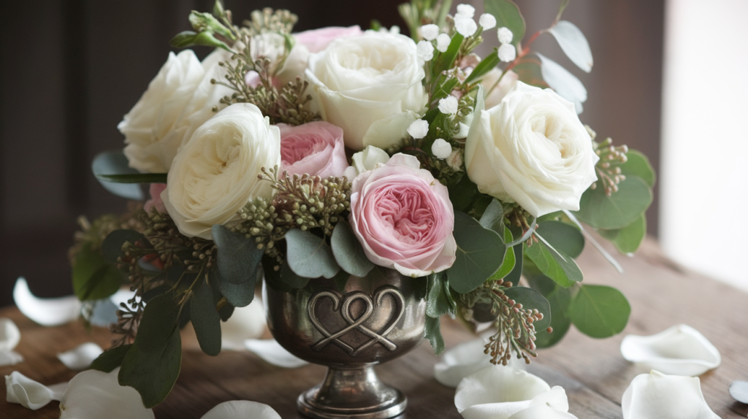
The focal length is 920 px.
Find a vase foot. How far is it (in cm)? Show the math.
Pixel: (351, 396)
Edge pixels: (299, 396), (405, 396)
Span in pixels = 405 - 299 = 106 px
Actual span ≈ 8.8 cm
Depth = focal length * actual span / span in pixels = 920 * 8.8 / 106 = 76.4 cm
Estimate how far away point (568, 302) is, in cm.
81.8
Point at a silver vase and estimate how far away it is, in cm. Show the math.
Pixel: (350, 339)
Edge pixels: (328, 417), (375, 266)
Span in pixels = sqrt((375 - 328)^2 + (417 - 266)^2) = 158 px
Actual span ≈ 12.2 cm
Depth = focal length * actual span / span in pixels = 920 * 12.2 / 158 = 71.0 cm
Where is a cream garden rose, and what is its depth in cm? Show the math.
Pixel: (220, 168)
Edge pixels: (177, 225), (261, 114)
Span in pixels = sqrt((261 - 177)^2 + (225 - 114)^2) = 139 px
Actual span ≈ 10.2 cm
Depth = focal length * actual span / span in pixels = 920 * 10.2 / 139 = 67.5 cm
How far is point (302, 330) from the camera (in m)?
0.71
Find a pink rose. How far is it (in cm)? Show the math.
Pixel: (403, 218)
Edge pixels: (375, 168), (434, 270)
Span in pixels = sqrt((434 - 375)^2 + (270 - 168)^2) = 118 px
Actual span ≈ 8.3 cm
Depth = focal length * actual span / span in pixels = 920 * 8.3 / 118 = 64.7 cm
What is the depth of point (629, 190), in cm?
78.6
